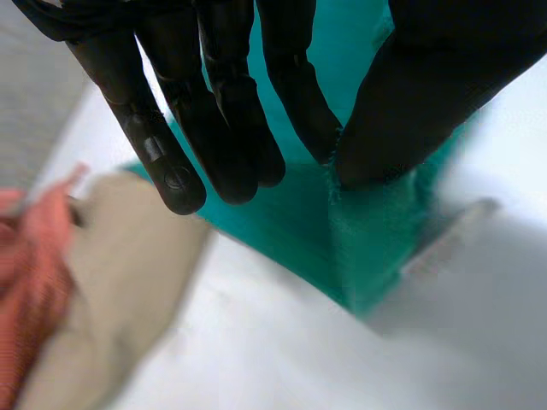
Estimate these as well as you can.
Operator: Determine whether the surface at (395,303) or the surface at (131,305) is closer to the camera.
Robot: the surface at (395,303)
Operator: does the surface at (55,361) sit further than 40 cm away from the lens
Return a boolean.
Robot: false
Operator: the camera and the surface at (17,300) less than 20 cm apart? Return a boolean.
Robot: false
Operator: How far from the camera would you say the surface at (140,188) is?
Robot: 29 cm
Operator: What's the distance from my viewpoint to the surface at (217,241)?
Robot: 24 cm
Operator: How far away from the viewer does the surface at (443,296) sit?
Robot: 16 cm
